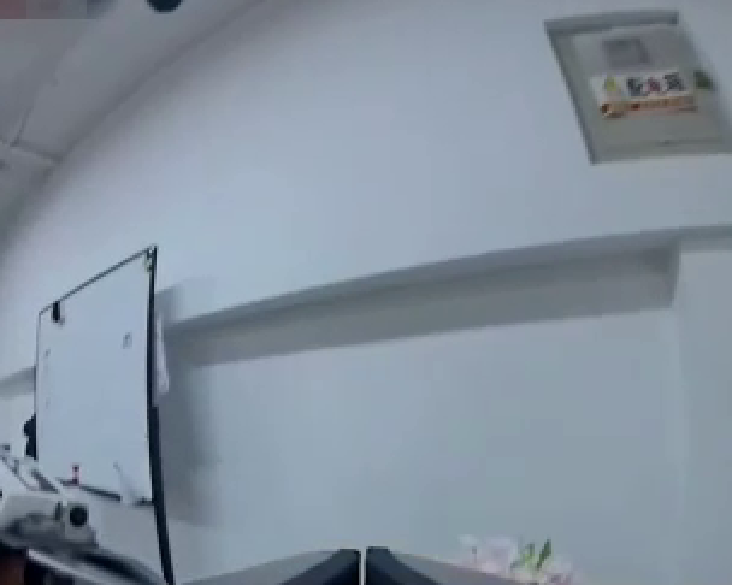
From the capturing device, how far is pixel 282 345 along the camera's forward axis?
4.141 ft

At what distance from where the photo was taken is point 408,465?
982mm

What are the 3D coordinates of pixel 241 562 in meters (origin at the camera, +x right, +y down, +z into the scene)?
(-0.495, 1.021, 1.119)

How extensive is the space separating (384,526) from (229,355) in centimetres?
85.3

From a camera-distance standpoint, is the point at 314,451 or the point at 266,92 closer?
the point at 314,451

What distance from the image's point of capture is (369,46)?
1239 mm

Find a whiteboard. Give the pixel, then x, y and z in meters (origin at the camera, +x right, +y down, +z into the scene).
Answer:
[99,412], at (-1.058, 0.429, 1.198)

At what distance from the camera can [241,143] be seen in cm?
138.3

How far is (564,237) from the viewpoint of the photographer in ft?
2.69

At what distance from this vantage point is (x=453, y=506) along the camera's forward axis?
0.90 metres

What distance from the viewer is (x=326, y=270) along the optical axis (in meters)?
1.06

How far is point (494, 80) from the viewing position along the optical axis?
100.3 cm

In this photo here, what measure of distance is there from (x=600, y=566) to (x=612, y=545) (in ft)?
0.24

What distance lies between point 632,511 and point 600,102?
1126 mm

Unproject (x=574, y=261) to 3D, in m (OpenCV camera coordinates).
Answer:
(0.570, -0.103, 0.938)

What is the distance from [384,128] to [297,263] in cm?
48.9

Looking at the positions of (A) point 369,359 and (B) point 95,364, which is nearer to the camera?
(A) point 369,359

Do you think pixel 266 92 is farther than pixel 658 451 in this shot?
Yes
